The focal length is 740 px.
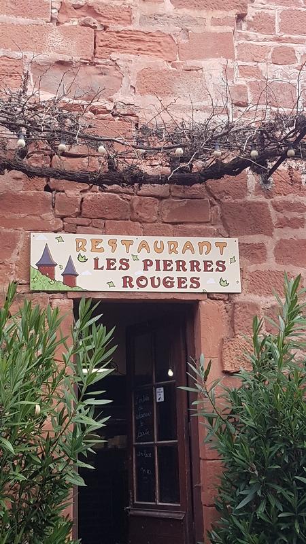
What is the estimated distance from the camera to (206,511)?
4.11 metres

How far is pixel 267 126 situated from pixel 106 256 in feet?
3.83

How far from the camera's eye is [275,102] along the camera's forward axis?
15.9 feet

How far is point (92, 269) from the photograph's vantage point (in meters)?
4.22

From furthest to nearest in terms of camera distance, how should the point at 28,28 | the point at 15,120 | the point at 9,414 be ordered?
the point at 28,28 > the point at 15,120 > the point at 9,414

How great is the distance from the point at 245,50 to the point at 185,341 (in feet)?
6.51

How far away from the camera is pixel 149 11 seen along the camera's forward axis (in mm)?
4879

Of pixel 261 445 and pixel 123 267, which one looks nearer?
pixel 261 445

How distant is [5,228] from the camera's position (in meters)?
4.27

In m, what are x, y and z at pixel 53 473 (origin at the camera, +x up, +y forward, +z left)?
(-0.92, 3.39, 0.45)

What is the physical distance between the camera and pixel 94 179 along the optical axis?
416 centimetres

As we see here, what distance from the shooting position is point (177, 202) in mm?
4531

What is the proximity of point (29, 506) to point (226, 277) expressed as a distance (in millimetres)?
1763

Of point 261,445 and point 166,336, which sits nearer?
point 261,445

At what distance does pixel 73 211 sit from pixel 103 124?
629 millimetres

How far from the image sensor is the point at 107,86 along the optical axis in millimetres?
4715

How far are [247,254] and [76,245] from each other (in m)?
1.05

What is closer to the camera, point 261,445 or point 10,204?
point 261,445

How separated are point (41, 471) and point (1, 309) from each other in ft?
2.77

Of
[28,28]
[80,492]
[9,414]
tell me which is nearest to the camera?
[9,414]

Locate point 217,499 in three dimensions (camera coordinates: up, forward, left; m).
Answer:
(-1.20, 3.93, -0.34)

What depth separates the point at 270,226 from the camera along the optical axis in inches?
182

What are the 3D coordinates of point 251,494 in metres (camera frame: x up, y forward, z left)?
(-1.05, 3.50, -0.46)
